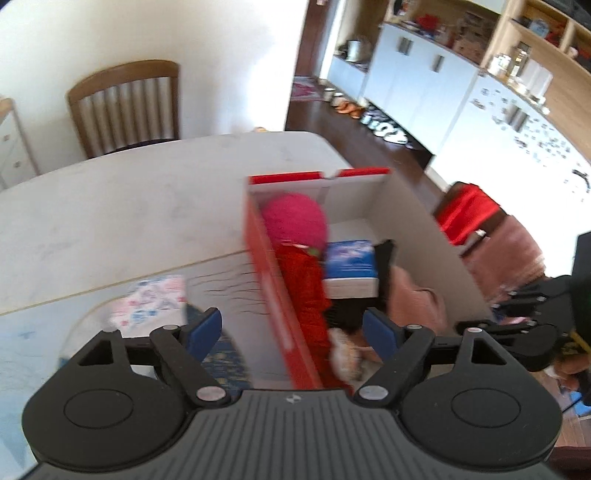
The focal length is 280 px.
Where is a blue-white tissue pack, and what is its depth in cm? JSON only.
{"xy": [349, 260], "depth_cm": 29.1}
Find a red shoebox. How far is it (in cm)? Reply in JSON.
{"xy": [370, 204], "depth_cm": 42.3}
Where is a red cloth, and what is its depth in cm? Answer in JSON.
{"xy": [472, 207], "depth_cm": 55.8}
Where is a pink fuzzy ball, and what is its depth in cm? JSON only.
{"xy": [294, 219], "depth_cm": 29.8}
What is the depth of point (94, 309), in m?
0.28
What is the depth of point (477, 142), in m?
1.46
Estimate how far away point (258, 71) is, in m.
1.06
